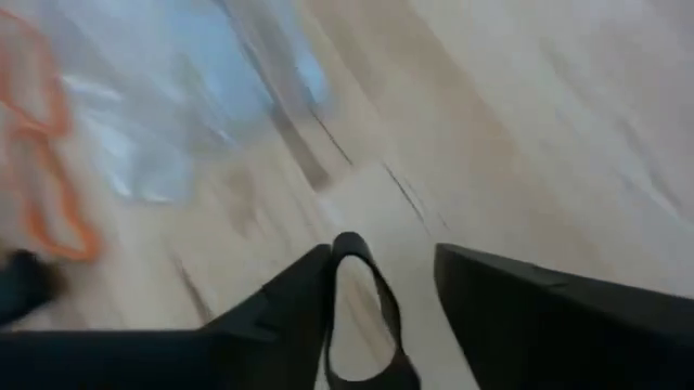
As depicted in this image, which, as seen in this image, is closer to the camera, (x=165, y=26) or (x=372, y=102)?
(x=372, y=102)

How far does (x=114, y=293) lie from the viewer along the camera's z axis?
15.6 cm

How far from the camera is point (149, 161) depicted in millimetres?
168

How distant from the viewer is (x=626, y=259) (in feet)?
0.45

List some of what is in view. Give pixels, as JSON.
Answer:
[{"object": "thin black rubber band", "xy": [363, 298]}]

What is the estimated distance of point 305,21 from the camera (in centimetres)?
17.5

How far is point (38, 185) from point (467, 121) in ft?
0.68

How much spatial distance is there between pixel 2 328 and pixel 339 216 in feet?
0.51

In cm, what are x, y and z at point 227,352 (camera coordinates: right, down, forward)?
(-1.4, 1.8, 4.1)

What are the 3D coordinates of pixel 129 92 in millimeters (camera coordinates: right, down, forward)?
(-111, -53, 177)

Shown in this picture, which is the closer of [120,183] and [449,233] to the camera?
[449,233]

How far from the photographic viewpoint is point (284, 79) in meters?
0.17

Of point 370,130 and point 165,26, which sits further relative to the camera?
point 165,26

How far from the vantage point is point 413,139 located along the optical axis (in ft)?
0.51

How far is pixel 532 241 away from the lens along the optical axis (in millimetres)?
143

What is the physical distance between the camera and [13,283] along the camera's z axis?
5.79 inches

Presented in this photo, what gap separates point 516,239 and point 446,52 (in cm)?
9.0

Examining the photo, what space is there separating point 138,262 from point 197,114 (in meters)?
0.07
